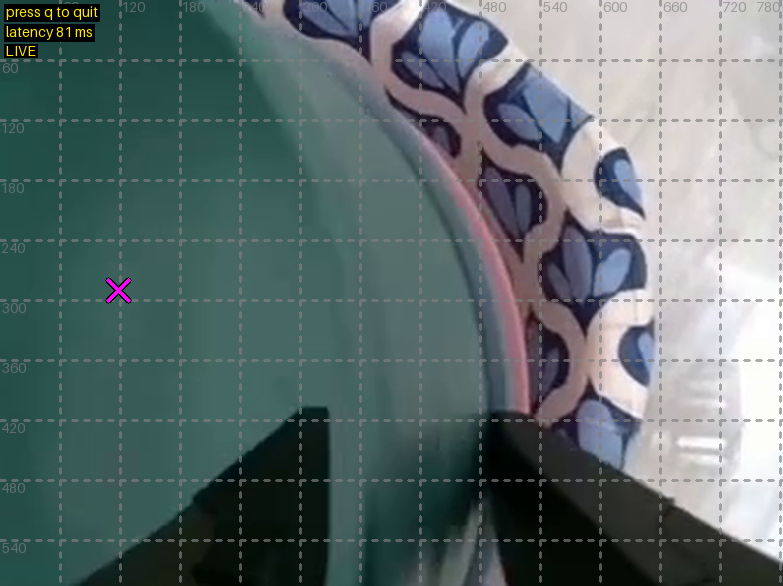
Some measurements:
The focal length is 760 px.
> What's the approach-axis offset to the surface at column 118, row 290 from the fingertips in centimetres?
7.2 cm
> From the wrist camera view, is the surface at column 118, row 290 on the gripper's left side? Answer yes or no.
yes
